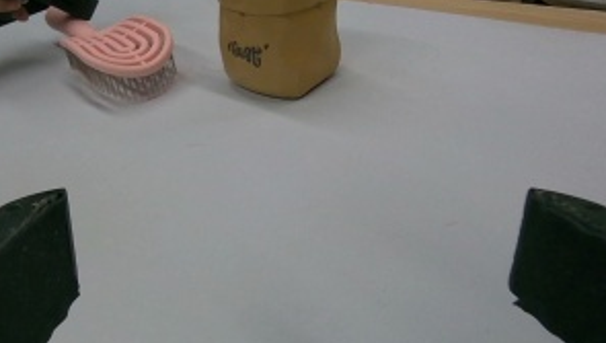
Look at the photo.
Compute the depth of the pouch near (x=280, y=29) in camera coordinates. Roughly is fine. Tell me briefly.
Roughly 271 mm from the viewpoint.

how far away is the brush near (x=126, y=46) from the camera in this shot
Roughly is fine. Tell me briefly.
328 mm.

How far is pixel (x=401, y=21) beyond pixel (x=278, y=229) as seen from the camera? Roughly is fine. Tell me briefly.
Looks like 179 mm.

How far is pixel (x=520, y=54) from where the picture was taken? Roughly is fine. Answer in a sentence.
That's 322 mm.

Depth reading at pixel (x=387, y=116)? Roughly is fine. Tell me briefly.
277 mm, roughly.

